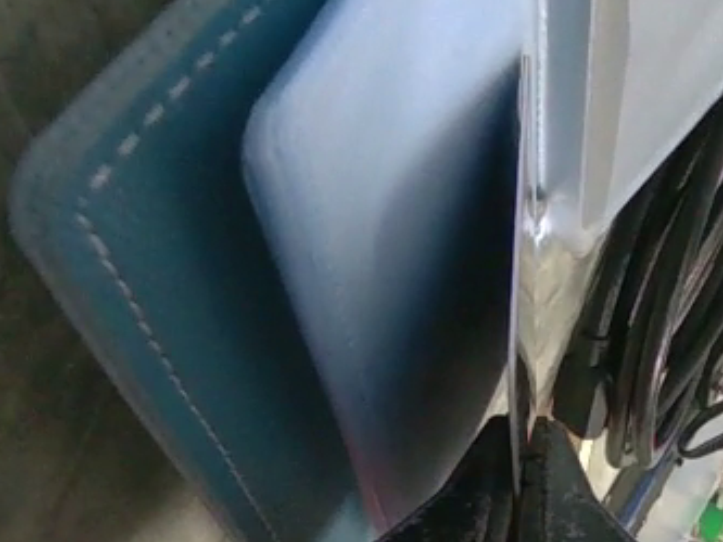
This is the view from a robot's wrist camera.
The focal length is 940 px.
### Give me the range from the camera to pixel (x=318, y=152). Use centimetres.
It's about 7.7 centimetres away.

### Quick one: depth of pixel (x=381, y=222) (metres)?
Estimated at 0.093 metres.

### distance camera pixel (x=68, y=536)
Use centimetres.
Roughly 11.4 centimetres from the viewpoint.

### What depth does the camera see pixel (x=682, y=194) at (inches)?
Around 8.2 inches.

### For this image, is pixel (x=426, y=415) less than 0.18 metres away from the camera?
yes

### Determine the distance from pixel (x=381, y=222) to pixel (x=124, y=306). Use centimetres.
roughly 2.8 centimetres

